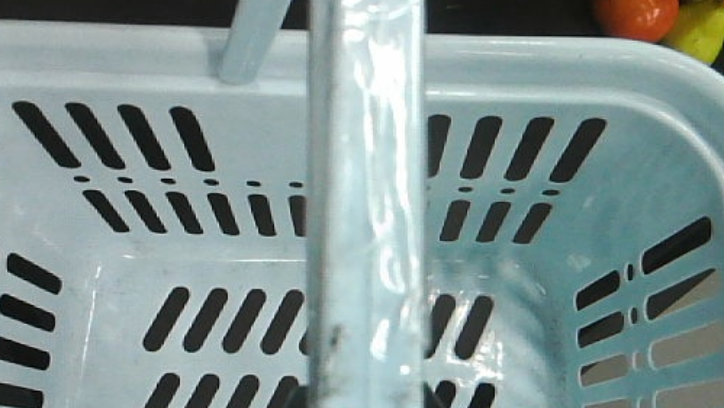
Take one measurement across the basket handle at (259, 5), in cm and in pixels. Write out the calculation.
True size ≈ 1.2 cm
Endpoints: (239, 0), (285, 13)
Size in pixels = √((285 − 239)² + (13 − 0)²) = 48 px
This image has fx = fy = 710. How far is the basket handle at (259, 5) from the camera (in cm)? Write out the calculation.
Distance = focal length × true size / size in pixels = 710 × 1.2 / 48 = 17.8 cm
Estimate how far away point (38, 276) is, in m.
0.318
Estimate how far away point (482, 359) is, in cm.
32.4
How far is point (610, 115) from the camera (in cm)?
21.8
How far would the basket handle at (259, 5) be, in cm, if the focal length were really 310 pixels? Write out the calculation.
Distance = focal length × true size / size in pixels = 310 × 1.2 / 48 = 7.8 cm
